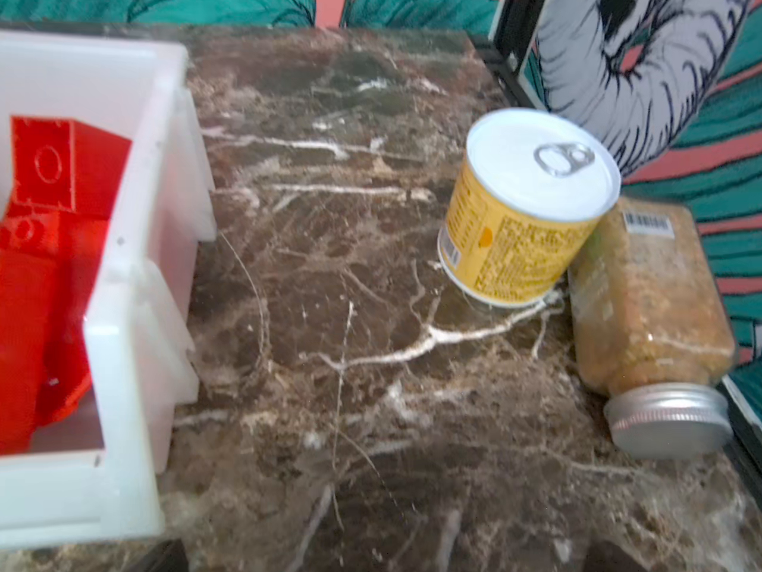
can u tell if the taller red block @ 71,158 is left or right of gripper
left
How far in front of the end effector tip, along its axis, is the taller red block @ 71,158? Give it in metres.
0.103
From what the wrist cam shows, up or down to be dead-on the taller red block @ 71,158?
up
